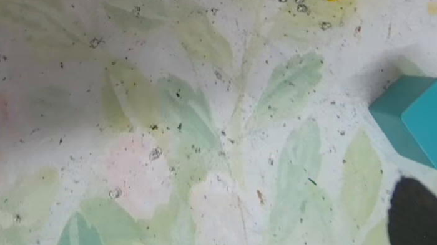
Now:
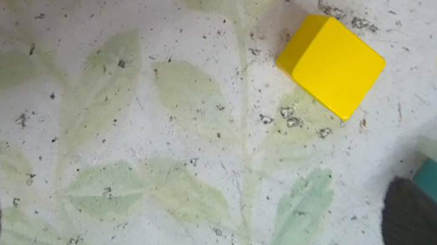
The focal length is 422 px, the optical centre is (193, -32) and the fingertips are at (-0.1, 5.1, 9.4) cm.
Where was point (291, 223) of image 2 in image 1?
[280, 89]
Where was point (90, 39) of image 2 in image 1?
out of view
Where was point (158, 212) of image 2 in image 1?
[174, 41]
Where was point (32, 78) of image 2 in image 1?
out of view
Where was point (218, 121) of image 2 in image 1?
out of view
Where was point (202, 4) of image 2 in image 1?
out of view
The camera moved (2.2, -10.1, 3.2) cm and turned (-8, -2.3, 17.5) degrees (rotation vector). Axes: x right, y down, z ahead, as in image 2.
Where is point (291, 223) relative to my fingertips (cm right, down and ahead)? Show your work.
Match in image 1: (280, 89)
Lens distortion: small
With the camera's turn undone = (280, 89) rotated by (8, 2.3, -17.5) degrees = (318, -4)
Parallax in y = -4 - 223 = -227 px
Pixels from centre = -4 - (-32) = 28 px
Depth = (focal length × move down - pixels from centre × move ahead) / parallax = (422 × (-10.1) - 28 × 3.2) / (-227) = (-4262.2 - 89.6) / (-227) = -4351.8 / (-227) = 19.2 cm
Right of the camera ≈ 4.5 cm
Down from the camera ≈ 10.9 cm
Offset = (right, down, depth) - fingertips = (4.5, 10.9, 19.2) - (-0.1, 5.1, 9.4) = (4.6, 5.8, 9.8) cm
Is that point where the fingertips would close? no
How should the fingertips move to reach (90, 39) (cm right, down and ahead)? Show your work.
Match in image 1: out of view, so can't triangulate
Estimated depth ≈ 20.2 cm
Right of the camera ≈ -4.9 cm
Down from the camera ≈ 3.2 cm
Offset = (right, down, depth) - fingertips = (-4.9, 3.2, 20.2) - (-0.1, 5.1, 9.4) = (-4.8, -1.9, 10.8) cm
Is that point where the fingertips would close? no
